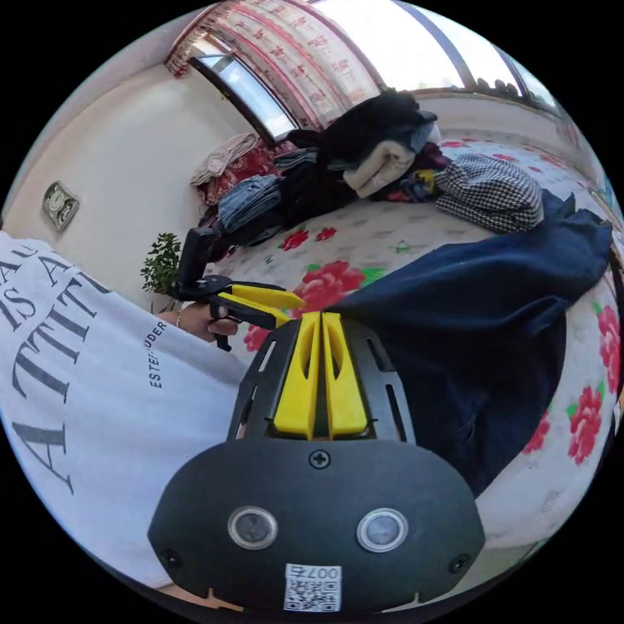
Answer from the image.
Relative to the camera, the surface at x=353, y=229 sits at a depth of 0.527 metres.
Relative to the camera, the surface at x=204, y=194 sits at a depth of 1.175 metres.
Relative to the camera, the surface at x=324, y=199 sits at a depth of 0.646 metres.
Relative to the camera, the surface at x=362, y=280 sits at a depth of 0.398 metres.
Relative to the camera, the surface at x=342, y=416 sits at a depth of 0.061 metres.
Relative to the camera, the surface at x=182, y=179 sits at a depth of 1.063 metres.
